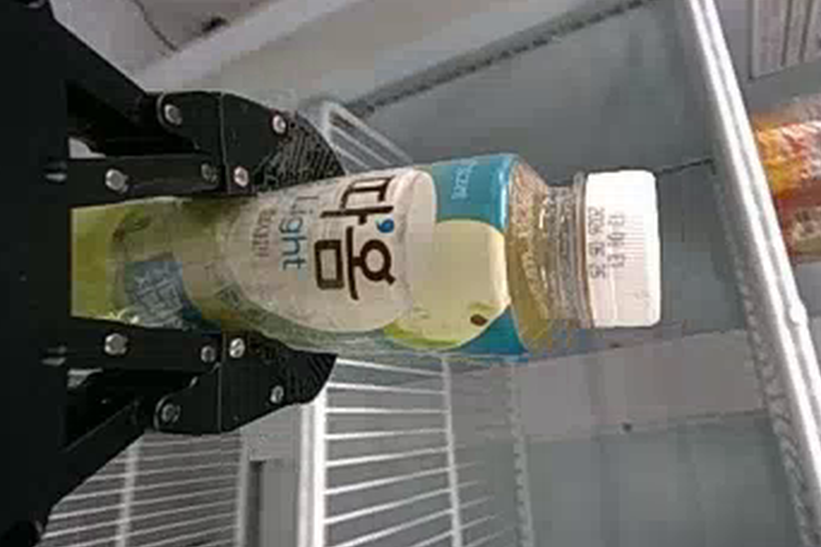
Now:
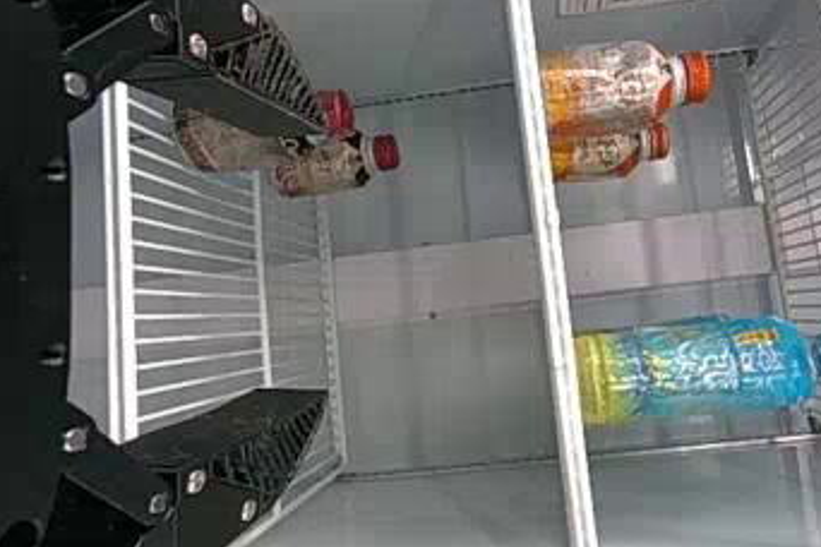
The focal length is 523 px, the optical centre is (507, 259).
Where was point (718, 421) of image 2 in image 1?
out of view
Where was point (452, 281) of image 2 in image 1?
[648, 388]
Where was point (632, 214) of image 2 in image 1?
out of view
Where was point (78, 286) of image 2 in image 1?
hidden
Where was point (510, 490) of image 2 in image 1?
out of view
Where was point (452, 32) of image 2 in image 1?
[630, 117]
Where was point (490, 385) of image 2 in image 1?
[706, 518]
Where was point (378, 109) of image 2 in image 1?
hidden
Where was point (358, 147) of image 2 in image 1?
hidden
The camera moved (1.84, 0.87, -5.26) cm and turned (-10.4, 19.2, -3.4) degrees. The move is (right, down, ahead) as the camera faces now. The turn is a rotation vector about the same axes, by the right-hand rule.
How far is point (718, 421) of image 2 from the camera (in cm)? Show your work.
Match in image 1: out of view, so can't triangulate
Depth ~ 63.1 cm
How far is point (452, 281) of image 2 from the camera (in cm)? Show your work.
Match in image 1: (648, 388)
Lens distortion: small
Without the rotation = (648, 388) rotated by (10.4, -19.2, 3.4) degrees = (463, 290)
Parallax in x = 463 - 452 = 11 px
Pixels from centre = 463 - 507 = -44 px
Depth = (focal length * move right - pixels from centre * move ahead) / parallax = (523 * 1.84 - (-44) * (-5.26)) / 11 = (962.32 - 231.44) / 11 = 730.88 / 11 = 66.4 cm
